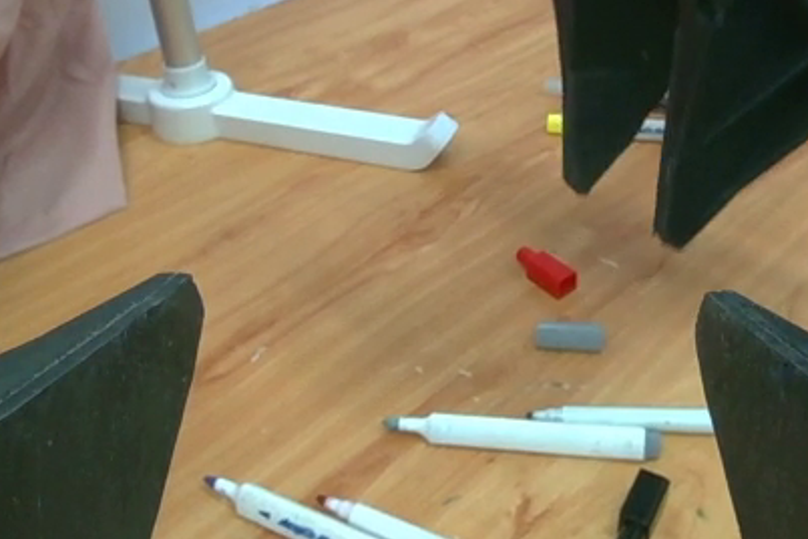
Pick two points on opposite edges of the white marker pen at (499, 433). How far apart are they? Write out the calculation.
Real size ≈ 11.1 cm
Opposite edges: (386, 426), (661, 445)
Size in the image = √((661 − 386)² + (445 − 426)²) = 276 px
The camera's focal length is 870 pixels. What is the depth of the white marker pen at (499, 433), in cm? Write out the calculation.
Distance = focal length × real size ÷ size in the image = 870 × 11.1 ÷ 276 = 35.0 cm
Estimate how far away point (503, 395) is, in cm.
37.6
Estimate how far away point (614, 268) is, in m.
0.443
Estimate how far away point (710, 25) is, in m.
0.252
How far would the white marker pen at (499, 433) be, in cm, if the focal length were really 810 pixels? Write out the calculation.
Distance = focal length × real size ÷ size in the image = 810 × 11.1 ÷ 276 = 32.6 cm
